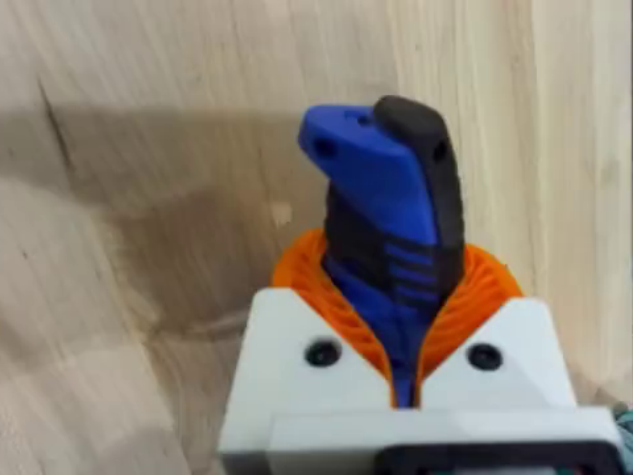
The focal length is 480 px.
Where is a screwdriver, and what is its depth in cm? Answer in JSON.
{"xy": [387, 198], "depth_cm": 15.1}
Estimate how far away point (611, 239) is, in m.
0.339
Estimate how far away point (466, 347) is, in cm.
14.2
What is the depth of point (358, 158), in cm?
14.4
